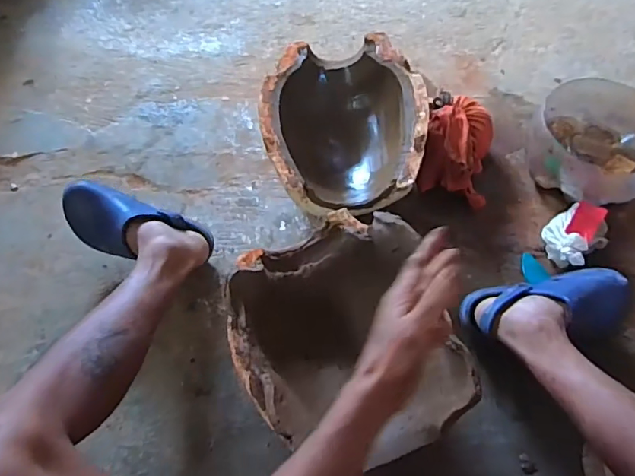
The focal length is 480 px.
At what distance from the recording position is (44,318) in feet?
2.611

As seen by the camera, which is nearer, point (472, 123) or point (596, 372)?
point (596, 372)

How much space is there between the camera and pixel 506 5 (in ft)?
4.093

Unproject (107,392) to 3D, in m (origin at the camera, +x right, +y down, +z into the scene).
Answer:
(-0.251, 0.185, 0.564)

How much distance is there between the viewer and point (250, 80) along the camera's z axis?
1098 millimetres

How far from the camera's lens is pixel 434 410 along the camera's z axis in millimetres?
638

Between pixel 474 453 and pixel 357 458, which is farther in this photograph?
pixel 474 453

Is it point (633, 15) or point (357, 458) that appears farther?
point (633, 15)

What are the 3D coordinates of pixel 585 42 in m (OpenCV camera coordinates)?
(0.644, -0.470, 1.185)

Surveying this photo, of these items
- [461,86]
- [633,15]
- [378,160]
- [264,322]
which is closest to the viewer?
[264,322]

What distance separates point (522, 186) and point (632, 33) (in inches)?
23.14

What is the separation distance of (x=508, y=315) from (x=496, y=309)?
0.022 meters

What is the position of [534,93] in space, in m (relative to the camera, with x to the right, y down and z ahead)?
(0.491, -0.327, 1.111)

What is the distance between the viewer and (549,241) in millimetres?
850

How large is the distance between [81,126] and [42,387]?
680 millimetres

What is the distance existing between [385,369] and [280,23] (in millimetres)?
1031

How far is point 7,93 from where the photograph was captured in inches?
41.01

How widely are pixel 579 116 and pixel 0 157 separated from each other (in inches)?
47.64

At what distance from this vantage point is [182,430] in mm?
724

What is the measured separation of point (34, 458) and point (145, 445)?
0.279m

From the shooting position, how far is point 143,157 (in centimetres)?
97.5

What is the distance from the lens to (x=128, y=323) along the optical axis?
61.4 cm

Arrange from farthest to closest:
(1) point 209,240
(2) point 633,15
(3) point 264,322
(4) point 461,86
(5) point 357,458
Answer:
(2) point 633,15
(4) point 461,86
(1) point 209,240
(3) point 264,322
(5) point 357,458
